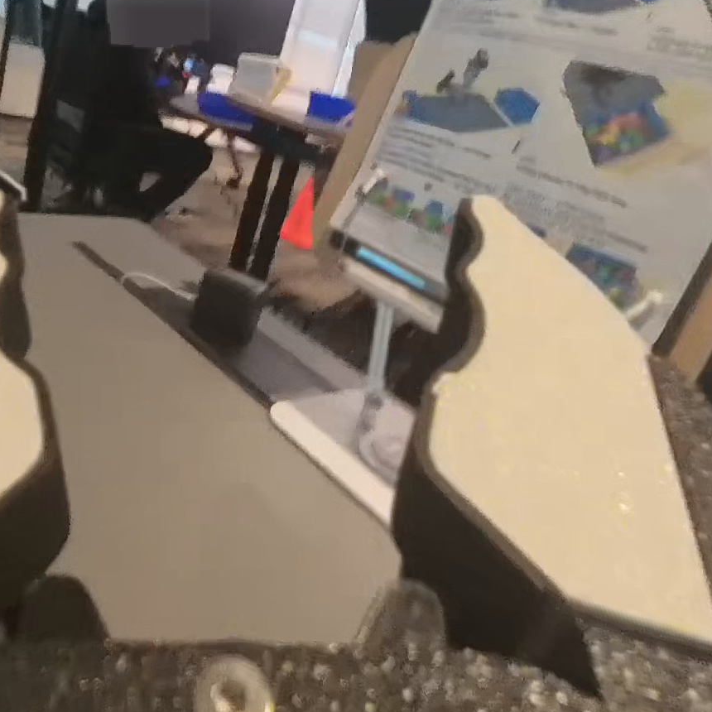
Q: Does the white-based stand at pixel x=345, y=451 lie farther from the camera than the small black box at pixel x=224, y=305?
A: nope
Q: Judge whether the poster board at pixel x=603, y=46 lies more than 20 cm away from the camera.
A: yep
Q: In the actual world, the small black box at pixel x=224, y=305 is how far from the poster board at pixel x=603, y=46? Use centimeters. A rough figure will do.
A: 47 cm
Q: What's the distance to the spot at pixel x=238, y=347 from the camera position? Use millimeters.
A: 752 mm
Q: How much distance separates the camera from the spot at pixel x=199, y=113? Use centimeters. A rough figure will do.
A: 269 cm
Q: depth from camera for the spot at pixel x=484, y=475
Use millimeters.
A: 78 mm
